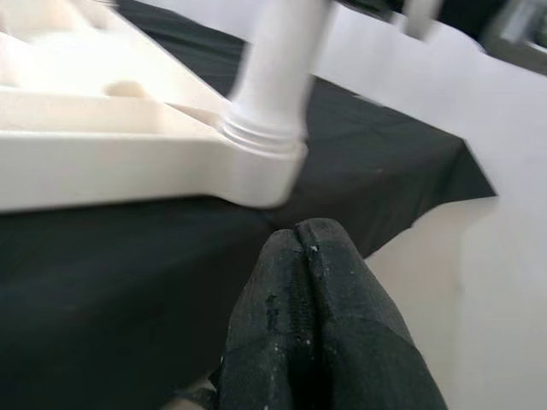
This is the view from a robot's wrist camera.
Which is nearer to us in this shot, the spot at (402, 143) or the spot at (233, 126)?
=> spot at (233, 126)
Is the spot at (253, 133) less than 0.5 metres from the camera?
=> yep
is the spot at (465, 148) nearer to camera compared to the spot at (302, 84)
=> nope
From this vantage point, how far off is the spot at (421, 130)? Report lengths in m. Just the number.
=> 0.544
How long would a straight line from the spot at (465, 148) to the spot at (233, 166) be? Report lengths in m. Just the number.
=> 0.491
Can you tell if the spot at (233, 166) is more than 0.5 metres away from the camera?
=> nope
